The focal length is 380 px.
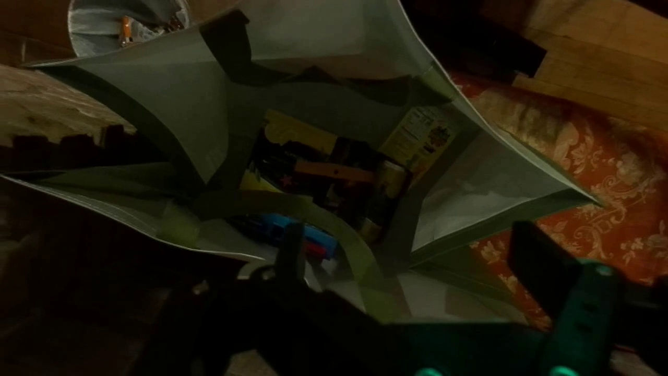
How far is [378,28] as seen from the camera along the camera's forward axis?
31.9 centimetres

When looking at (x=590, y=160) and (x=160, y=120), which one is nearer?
(x=160, y=120)

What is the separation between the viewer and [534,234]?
143 mm

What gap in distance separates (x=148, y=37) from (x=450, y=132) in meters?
0.873

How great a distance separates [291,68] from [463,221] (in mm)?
257

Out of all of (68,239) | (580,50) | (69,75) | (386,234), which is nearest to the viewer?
(69,75)

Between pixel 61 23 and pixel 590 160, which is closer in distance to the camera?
pixel 590 160

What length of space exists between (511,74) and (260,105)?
2.423 ft

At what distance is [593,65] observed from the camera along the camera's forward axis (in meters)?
1.068

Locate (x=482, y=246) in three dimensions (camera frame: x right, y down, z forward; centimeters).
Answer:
(29.3, 11.1, 76.7)

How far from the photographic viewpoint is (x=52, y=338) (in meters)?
0.419

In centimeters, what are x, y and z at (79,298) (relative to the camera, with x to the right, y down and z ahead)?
(-32.6, 13.6, 48.5)

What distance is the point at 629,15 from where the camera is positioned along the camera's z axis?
3.426ft

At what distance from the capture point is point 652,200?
70.7cm

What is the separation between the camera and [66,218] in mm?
449

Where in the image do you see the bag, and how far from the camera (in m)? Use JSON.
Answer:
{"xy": [313, 31], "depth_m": 0.358}

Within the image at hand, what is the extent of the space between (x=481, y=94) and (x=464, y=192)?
1.101 feet

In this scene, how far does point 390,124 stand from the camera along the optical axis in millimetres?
680

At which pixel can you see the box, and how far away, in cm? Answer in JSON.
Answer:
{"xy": [317, 238], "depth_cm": 59.9}
